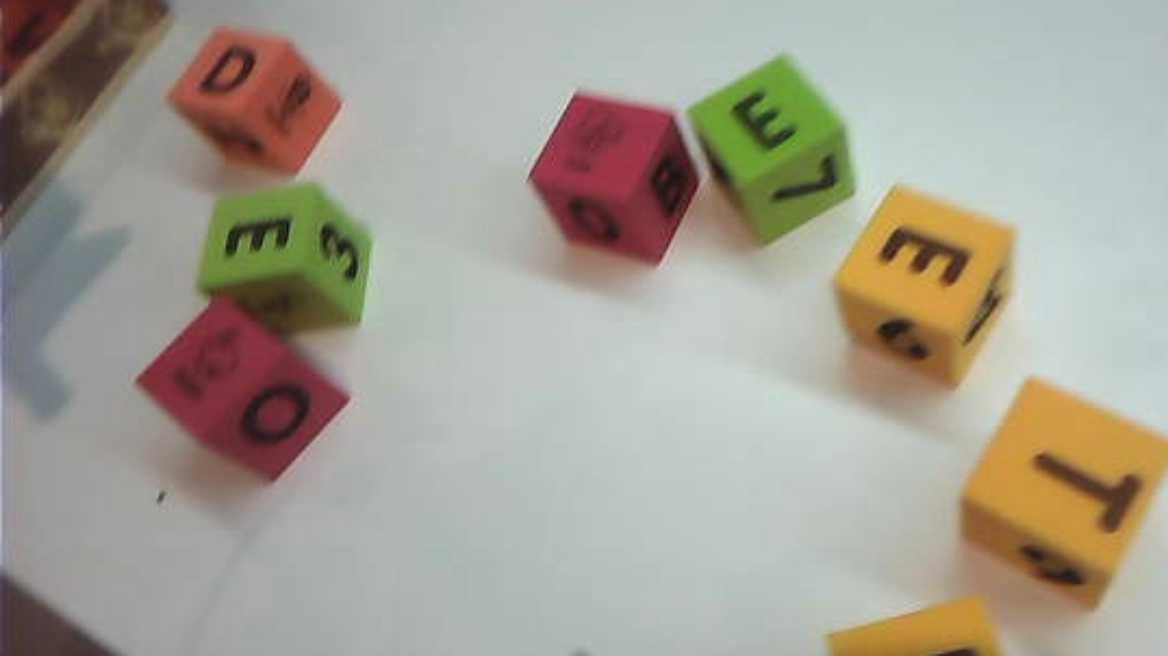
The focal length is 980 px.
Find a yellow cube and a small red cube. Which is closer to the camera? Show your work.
Yellow cube: pixel (928, 283), depth: about 35.9 cm
Small red cube: pixel (613, 177), depth: about 41.5 cm
Depths: 35.9 < 41.5
Answer: yellow cube
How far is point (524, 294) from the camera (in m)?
0.458
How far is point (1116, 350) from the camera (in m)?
0.383
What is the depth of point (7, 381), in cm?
50.3
